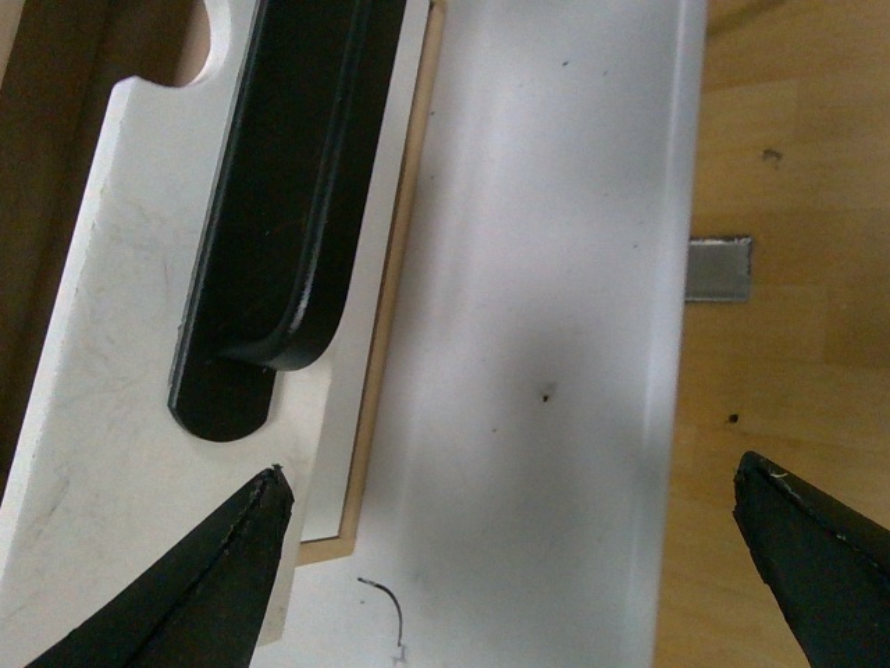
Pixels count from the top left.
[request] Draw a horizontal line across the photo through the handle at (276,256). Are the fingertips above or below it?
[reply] below
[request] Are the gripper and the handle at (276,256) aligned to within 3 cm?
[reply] nope
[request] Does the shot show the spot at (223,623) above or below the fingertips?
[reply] below
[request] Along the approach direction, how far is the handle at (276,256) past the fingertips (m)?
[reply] around 0.057 m
